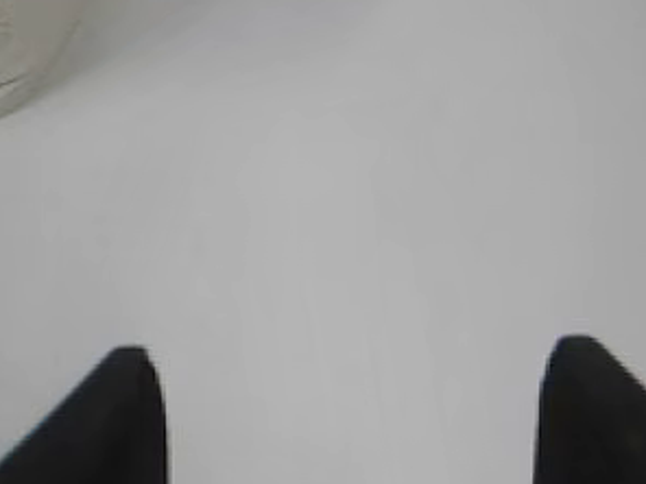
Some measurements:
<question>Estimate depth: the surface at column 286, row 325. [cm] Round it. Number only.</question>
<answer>35</answer>
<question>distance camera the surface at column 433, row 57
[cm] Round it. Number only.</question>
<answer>42</answer>
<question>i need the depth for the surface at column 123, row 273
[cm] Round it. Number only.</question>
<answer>37</answer>
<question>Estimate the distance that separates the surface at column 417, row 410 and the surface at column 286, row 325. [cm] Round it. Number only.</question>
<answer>5</answer>
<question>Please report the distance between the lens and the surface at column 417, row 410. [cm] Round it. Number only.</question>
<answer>34</answer>
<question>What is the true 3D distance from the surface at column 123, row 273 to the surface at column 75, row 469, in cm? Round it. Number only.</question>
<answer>28</answer>
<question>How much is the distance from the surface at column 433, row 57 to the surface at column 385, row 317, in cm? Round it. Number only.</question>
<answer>12</answer>
